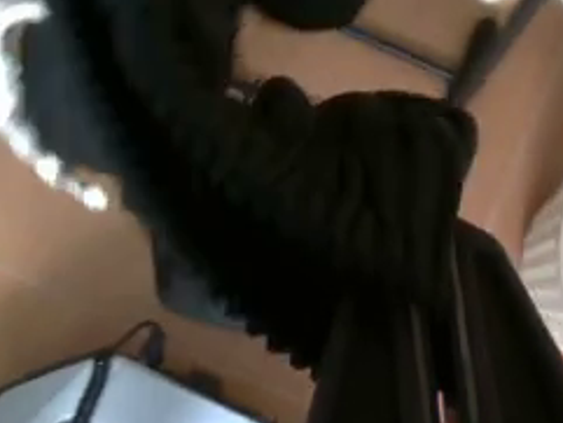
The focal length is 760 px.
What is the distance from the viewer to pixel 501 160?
1291 mm

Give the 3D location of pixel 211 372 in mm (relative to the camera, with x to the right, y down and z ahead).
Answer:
(-109, 259, 1222)

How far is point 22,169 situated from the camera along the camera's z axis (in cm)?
129.0

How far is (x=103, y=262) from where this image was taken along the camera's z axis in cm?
125.9

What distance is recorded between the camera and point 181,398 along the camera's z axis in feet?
3.14

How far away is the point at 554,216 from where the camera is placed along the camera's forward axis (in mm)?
1051

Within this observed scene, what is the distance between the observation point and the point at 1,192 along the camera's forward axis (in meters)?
1.28

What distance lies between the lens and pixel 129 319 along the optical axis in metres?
1.24

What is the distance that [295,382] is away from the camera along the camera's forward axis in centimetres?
123.8

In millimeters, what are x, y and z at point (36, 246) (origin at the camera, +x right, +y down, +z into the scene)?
(-386, 59, 1263)

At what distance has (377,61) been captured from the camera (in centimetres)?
132.2

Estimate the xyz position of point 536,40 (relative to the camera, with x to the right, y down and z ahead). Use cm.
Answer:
(44.9, -29.9, 132.6)
